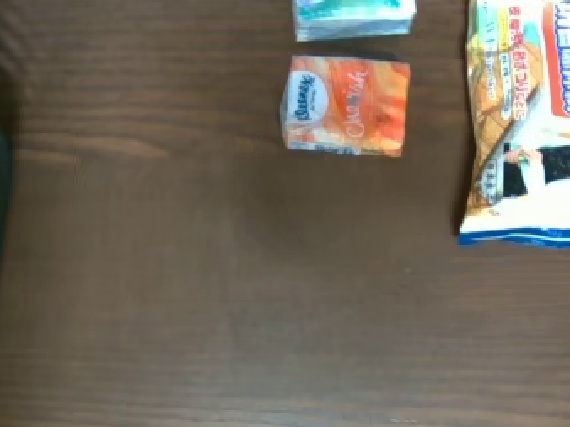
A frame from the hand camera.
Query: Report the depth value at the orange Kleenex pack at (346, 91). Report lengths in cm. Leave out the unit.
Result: 32.6
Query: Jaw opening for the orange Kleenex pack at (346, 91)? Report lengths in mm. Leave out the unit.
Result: 73
